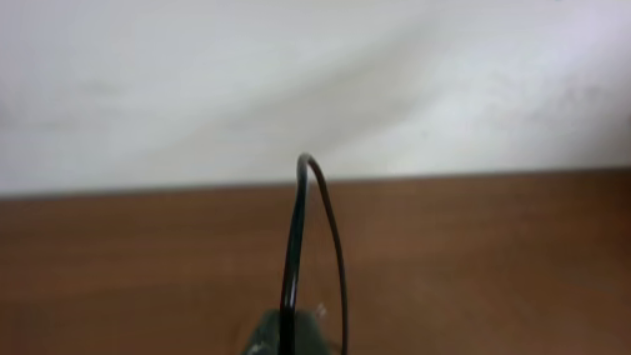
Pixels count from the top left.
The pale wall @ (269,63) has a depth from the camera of 47.3 centimetres.
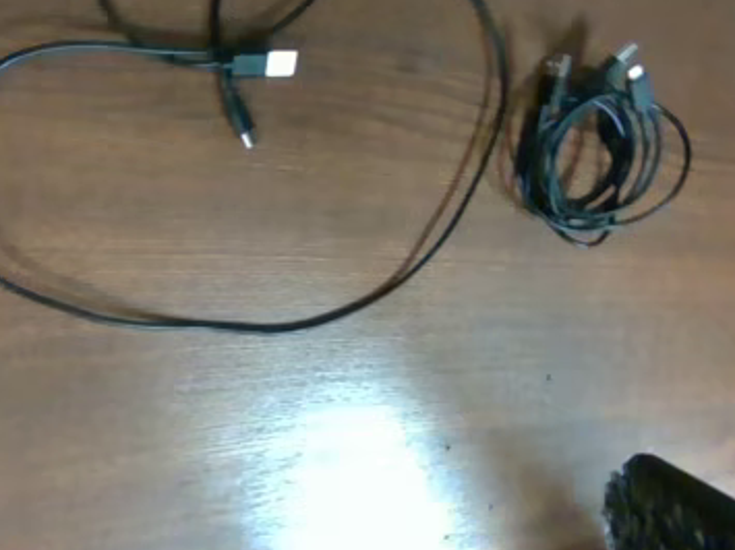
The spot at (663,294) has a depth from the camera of 51.2 centimetres.
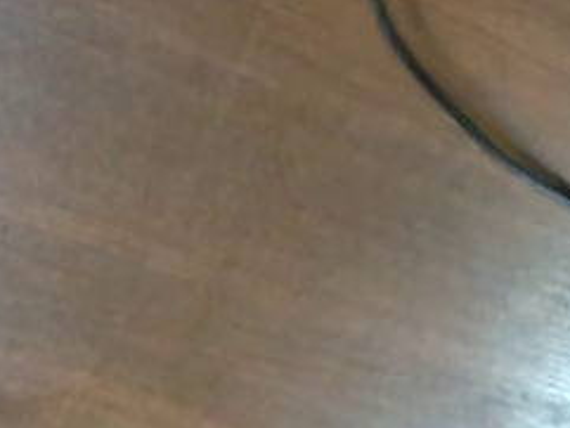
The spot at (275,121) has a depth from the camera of 23.3 centimetres.
